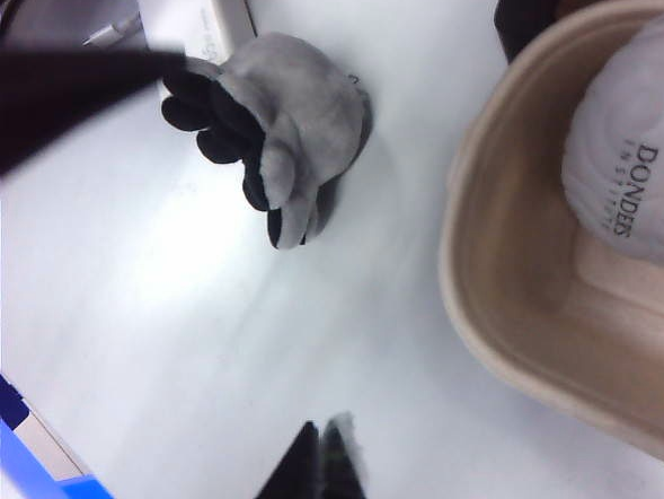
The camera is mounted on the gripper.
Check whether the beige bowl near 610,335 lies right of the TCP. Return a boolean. True
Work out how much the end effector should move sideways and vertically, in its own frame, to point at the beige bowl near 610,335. 9.0 centimetres right and 4.1 centimetres down
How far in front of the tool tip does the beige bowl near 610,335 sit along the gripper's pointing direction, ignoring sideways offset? About 6.9 centimetres
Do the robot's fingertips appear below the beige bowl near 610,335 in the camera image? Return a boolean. True
